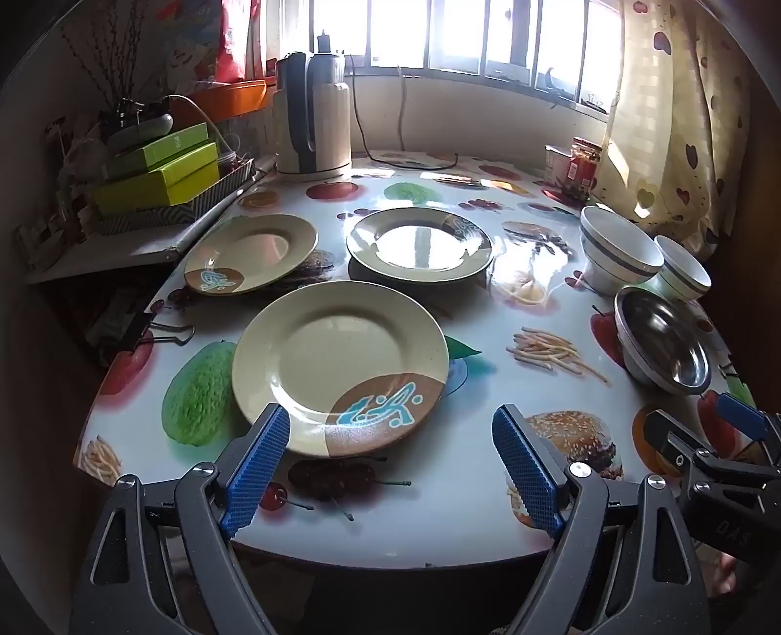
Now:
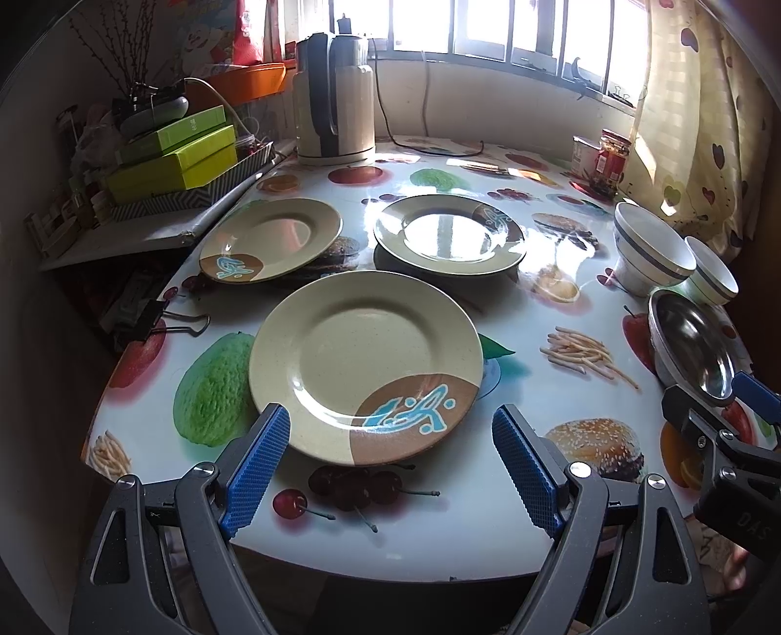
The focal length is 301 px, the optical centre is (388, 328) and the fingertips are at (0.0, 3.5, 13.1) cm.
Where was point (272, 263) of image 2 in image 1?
[252, 276]
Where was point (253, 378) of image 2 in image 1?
[235, 382]
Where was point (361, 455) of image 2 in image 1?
[336, 449]
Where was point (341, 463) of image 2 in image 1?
[318, 457]
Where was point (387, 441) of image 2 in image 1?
[359, 435]
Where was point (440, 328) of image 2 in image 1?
[409, 332]
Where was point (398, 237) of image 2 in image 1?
[371, 249]
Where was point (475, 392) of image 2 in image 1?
[441, 389]
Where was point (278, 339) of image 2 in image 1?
[258, 346]
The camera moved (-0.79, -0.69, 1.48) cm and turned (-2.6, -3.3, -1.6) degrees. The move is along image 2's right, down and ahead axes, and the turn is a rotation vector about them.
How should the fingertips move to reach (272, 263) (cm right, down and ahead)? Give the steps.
In image 1: (252, 276)
Lens distortion: small
Without the rotation = (252, 276) rotated by (2.6, 3.3, 1.6) degrees = (273, 260)
Parallax in y = 260 - 263 = -3 px, too small to triangulate
Depth by eye ≈ 25.0 cm
Right of the camera ≈ -10.4 cm
Down from the camera ≈ -5.8 cm
From the fingertips = (right, down, depth) - fingertips = (-10.4, -5.8, 25.0) - (0.0, 3.5, 13.1) = (-10.4, -9.3, 11.9) cm
If I closed now, would that point be between the fingertips? no
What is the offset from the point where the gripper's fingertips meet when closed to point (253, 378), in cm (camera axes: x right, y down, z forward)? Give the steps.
In image 1: (235, 382)
Lens distortion: large, but it has little effect on this depth
Without the rotation = (235, 382) rotated by (2.6, 3.3, 1.6) degrees = (256, 363)
Parallax in y = 363 - 378 = -15 px
Pixels from centre = 363 - 328 = 35 px
Depth = (focal length × move down - pixels from centre × move ahead) / parallax = (301 × (-0.69) - 35 × 1.48) / (-15) = (-207.69 - 51.8) / (-15) = -259.49 / (-15) = 17.3 cm
Right of the camera ≈ -8.5 cm
Down from the camera ≈ 3.1 cm
From the fingertips = (right, down, depth) - fingertips = (-8.5, 3.1, 17.3) - (0.0, 3.5, 13.1) = (-8.5, -0.4, 4.2) cm
If I closed now, would that point be between the fingertips? no
